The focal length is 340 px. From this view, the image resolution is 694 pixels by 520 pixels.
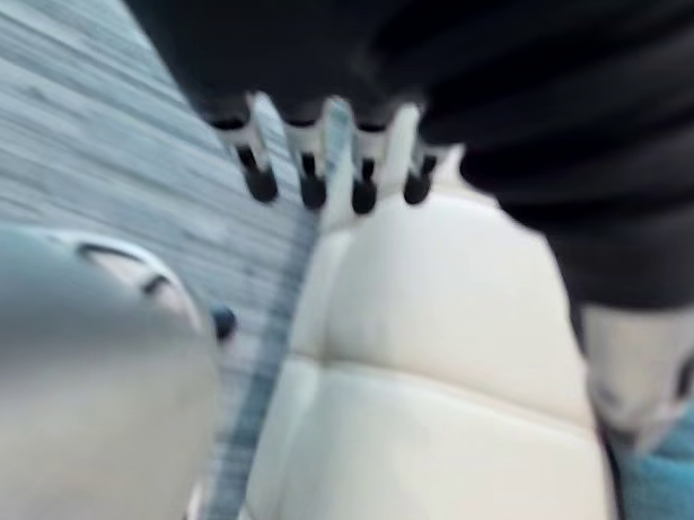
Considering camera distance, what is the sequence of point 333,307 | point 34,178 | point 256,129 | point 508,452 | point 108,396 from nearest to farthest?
point 256,129 < point 108,396 < point 508,452 < point 333,307 < point 34,178

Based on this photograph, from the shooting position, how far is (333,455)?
28.4cm

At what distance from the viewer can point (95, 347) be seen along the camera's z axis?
173 millimetres

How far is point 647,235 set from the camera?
0.08 metres

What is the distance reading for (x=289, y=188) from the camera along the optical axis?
2.250 ft

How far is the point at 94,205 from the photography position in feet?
1.75

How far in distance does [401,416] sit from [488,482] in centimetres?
8.3

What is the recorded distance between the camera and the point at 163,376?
0.20 metres

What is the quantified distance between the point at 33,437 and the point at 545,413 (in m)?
0.36

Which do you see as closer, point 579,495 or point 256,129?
point 256,129

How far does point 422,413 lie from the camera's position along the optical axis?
0.27m

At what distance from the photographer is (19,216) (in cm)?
48.9

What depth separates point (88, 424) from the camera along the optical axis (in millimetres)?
159

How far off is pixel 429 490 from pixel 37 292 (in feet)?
0.90

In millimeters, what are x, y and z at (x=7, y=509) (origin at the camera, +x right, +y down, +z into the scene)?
(-133, 97, 130)

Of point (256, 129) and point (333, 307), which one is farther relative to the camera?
point (333, 307)

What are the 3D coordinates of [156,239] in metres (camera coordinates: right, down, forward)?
(-0.303, -0.032, 0.557)

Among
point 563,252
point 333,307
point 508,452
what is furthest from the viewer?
point 333,307

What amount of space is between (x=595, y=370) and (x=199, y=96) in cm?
19.7

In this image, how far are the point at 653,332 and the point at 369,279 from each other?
0.800 feet

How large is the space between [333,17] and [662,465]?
42.2 centimetres

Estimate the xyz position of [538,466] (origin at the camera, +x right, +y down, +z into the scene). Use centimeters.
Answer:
(16.5, 17.8, 28.1)

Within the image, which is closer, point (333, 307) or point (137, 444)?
point (137, 444)
